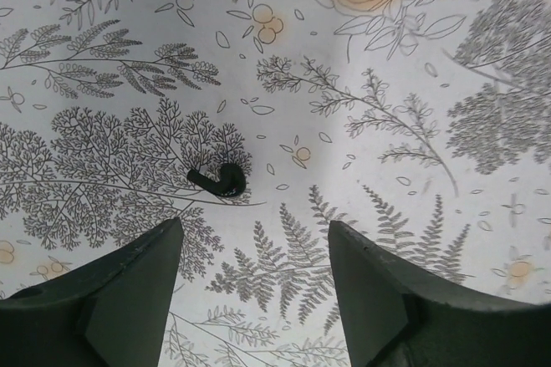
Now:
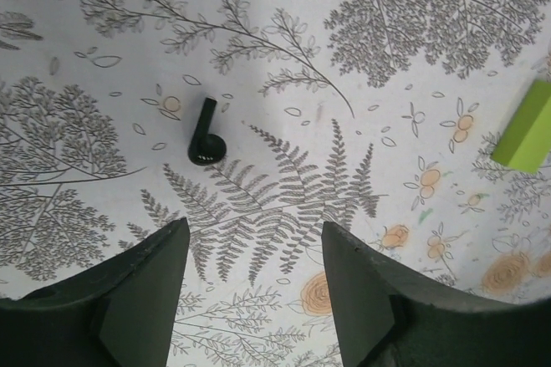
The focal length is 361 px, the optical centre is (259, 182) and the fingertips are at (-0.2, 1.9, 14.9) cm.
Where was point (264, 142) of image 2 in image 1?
[371, 202]
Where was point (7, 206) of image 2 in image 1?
[145, 210]
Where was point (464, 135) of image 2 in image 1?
out of view
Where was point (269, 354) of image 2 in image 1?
out of view
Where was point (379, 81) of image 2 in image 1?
[486, 169]
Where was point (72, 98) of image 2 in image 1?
[226, 133]
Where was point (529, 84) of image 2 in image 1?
out of view
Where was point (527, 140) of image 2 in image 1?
out of view
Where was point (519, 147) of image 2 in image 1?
out of view
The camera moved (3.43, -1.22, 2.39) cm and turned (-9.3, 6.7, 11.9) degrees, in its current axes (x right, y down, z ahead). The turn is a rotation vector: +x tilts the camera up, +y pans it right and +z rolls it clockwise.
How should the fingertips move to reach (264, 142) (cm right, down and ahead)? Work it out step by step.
Same point in image 1: (371, 202)
Lens distortion: small
With the camera's turn undone = (371, 202) rotated by (9.3, -6.7, -11.9) degrees = (323, 125)
Parallax in x = 323 - 264 = 59 px
Pixels from centre = 323 - 259 = 64 px
Depth = (focal length · move right - pixels from centre · move ahead) / parallax = (361 · 3.43 - 64 · 2.39) / 59 = (1238.23 - 152.96) / 59 = 1085.27 / 59 = 18.4 cm
Right of the camera = (x - centre x) · depth / focal length = (264 - 259) · 18.4 / 361 = 0.3 cm
Down from the camera = (y - centre y) · depth / focal length = (142 - 182) · 18.4 / 361 = -2.0 cm
From the fingertips = (right, down, depth) - fingertips = (0.3, -2.0, 18.4) - (-0.2, 1.9, 14.9) = (0.5, -3.9, 3.5) cm
If I closed now, would that point be between the fingertips? no
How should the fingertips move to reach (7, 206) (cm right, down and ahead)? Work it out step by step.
Same point in image 1: (145, 210)
Lens distortion: small
With the camera's turn undone = (145, 210) rotated by (9.3, -6.7, -11.9) degrees = (100, 180)
Parallax in x = 100 - 7 = 93 px
Pixels from centre = 100 - 259 = -159 px
Depth = (focal length · move right - pixels from centre · move ahead) / parallax = (361 · 3.43 - (-159) · 2.39) / 93 = (1238.23 - (-380.01)) / 93 = 1618.24 / 93 = 17.4 cm
Right of the camera ≈ -12.3 cm
Down from the camera ≈ 1.2 cm
From the fingertips = (right, down, depth) - fingertips = (-12.3, 1.2, 17.4) - (-0.2, 1.9, 14.9) = (-12.1, -0.7, 2.5) cm
If I closed now, would that point be between the fingertips? no
